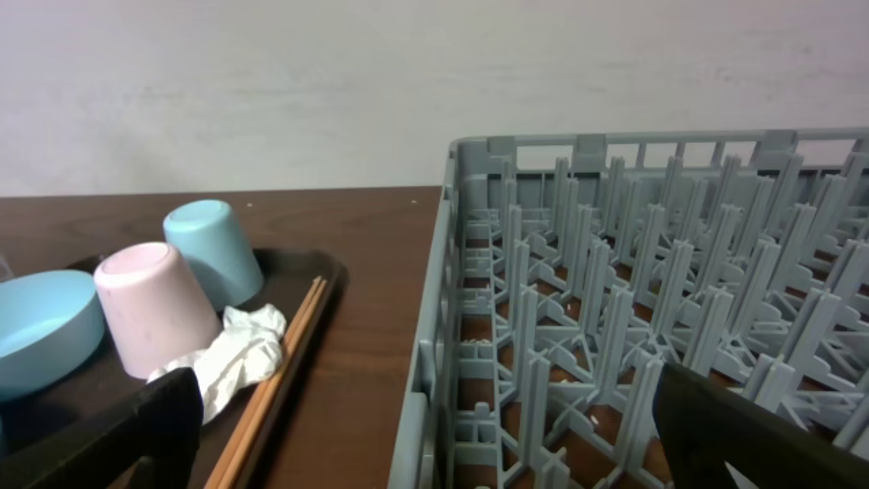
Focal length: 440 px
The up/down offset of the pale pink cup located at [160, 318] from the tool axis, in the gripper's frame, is 11 cm down.
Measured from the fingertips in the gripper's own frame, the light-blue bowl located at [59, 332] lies 27 cm to the left, 12 cm down and 18 cm forward.
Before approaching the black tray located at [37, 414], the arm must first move 28 cm to the left and 16 cm down.
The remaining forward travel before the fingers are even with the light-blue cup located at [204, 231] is 26 cm.
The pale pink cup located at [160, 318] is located 29 cm from the end effector's fingertips.
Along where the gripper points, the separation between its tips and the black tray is 15 cm.
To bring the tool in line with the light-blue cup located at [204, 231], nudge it left.
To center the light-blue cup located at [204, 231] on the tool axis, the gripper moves 19 cm to the left and 7 cm down.
